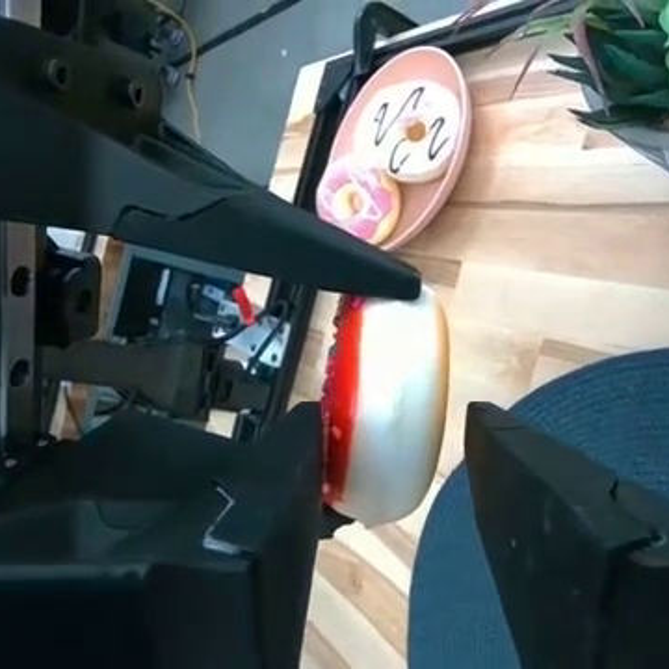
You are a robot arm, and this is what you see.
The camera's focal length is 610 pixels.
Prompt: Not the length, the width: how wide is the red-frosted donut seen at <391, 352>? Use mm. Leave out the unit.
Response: 21

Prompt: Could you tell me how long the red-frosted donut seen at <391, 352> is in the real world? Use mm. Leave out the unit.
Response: 39

